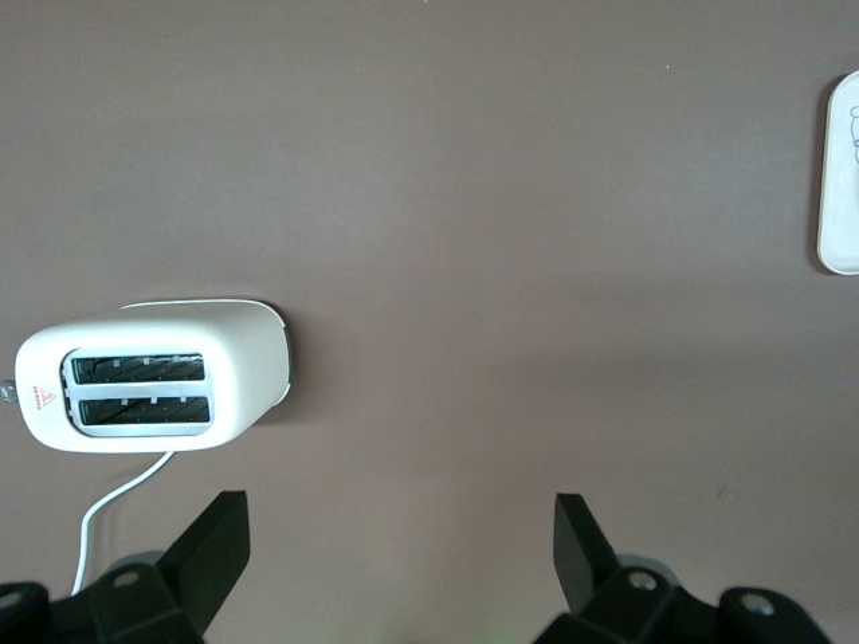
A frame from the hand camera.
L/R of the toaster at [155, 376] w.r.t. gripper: Left
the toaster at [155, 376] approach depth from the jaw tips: 357 mm
